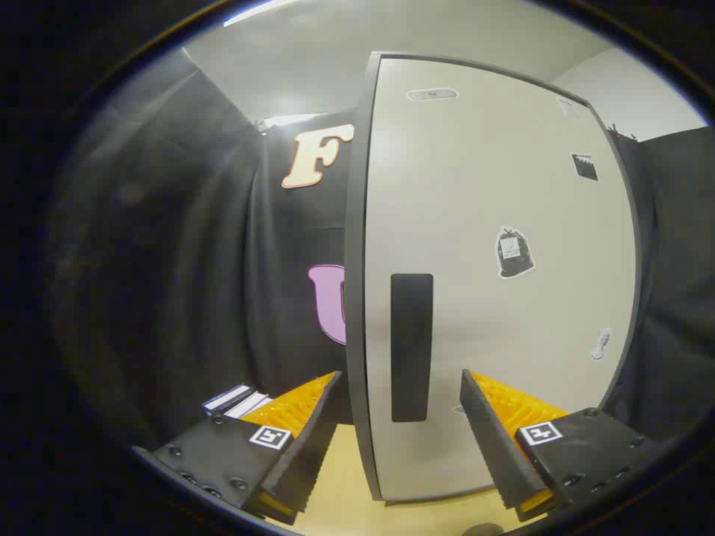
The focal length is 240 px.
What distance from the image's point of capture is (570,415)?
0.154 ft

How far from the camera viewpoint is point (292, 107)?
152.6cm

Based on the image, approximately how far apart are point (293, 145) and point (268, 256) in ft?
1.691

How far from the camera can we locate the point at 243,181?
2.619 ft

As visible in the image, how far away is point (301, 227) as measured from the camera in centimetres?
79.2

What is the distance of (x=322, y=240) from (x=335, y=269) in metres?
0.117

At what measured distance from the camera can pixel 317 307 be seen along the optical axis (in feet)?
2.465

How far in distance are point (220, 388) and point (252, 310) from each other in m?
0.328

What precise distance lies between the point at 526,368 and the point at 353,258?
0.702ft

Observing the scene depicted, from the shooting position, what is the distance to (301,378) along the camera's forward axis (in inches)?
28.82

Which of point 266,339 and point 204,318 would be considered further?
point 266,339

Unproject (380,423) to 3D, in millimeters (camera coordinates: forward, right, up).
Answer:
(202, 14, -182)

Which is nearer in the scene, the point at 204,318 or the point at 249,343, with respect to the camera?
the point at 204,318

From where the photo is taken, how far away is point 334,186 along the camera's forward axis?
0.793 m

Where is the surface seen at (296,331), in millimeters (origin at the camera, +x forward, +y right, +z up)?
(752, -203, -230)

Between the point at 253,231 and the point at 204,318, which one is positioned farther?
the point at 253,231

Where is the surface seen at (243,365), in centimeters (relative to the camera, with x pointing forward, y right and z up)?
(72.0, -41.2, -37.3)

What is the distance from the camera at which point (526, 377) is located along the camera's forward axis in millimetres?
183

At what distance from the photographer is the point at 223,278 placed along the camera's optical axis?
71.3 cm

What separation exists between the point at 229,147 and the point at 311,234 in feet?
1.681

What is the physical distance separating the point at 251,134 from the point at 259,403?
1.041 metres
